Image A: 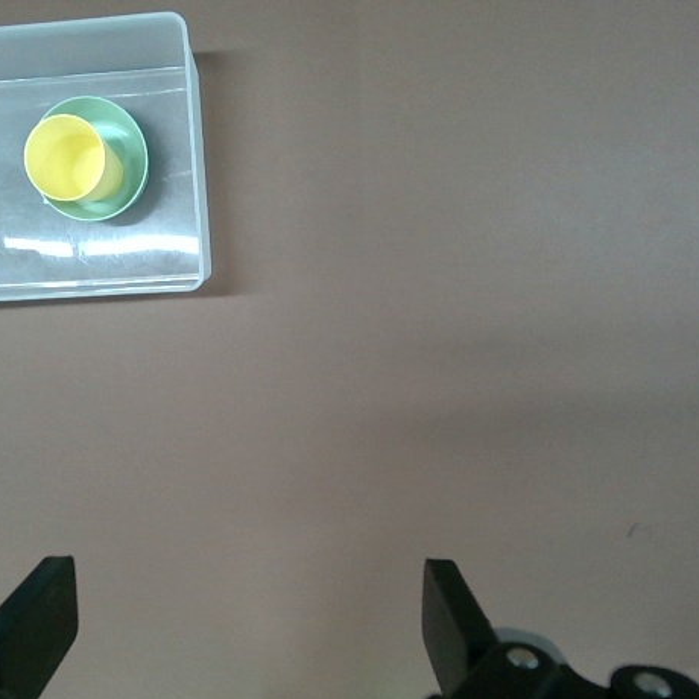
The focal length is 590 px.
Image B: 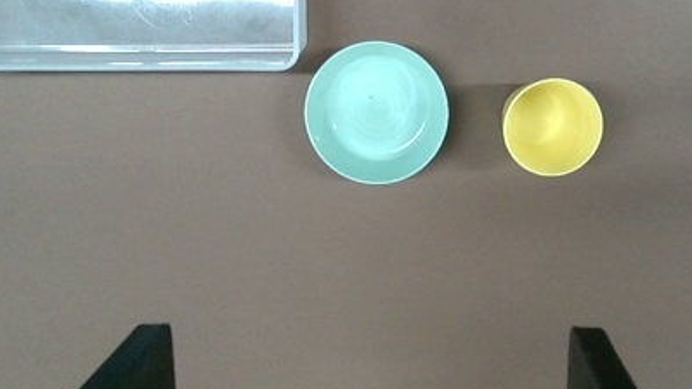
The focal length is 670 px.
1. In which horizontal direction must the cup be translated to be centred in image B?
left
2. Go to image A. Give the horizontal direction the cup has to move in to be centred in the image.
right
